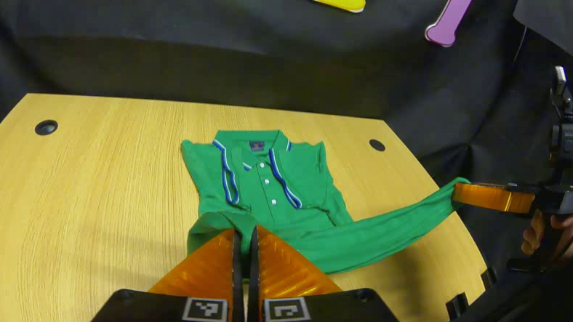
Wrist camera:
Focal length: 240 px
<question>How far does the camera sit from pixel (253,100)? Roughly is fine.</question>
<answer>The depth is 523 millimetres.</answer>
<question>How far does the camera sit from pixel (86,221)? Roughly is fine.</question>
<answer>The depth is 229 millimetres.</answer>
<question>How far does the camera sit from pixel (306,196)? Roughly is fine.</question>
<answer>The depth is 381 millimetres.</answer>
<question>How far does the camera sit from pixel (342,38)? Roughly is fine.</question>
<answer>The depth is 452 millimetres.</answer>
